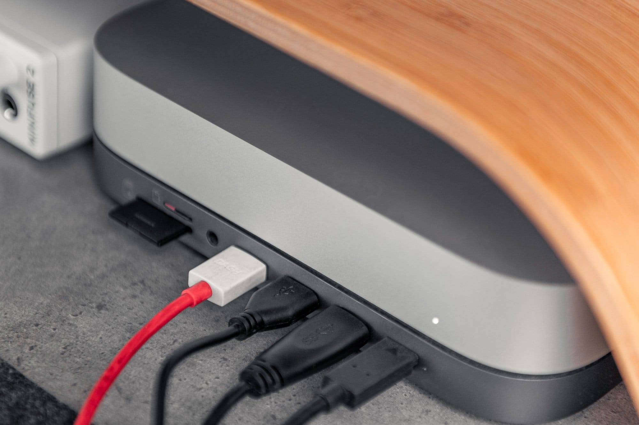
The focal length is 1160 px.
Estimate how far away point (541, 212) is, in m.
0.274
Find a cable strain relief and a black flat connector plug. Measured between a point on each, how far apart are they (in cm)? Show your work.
Cable strain relief: pixel (261, 378), depth: about 32.8 cm
Black flat connector plug: pixel (306, 350), depth: about 33.9 cm
Gap across the image: about 1.4 cm
Depth gap = 33.9 - 32.8 = 1.1 cm
Total distance = sqrt(gap across the image^2 + depth gap^2) = sqrt(1.4^2 + 1.1^2) = 1.8 cm
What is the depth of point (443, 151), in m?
0.351
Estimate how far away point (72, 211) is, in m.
0.417
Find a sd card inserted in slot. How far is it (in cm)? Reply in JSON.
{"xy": [149, 221], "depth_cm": 39.7}
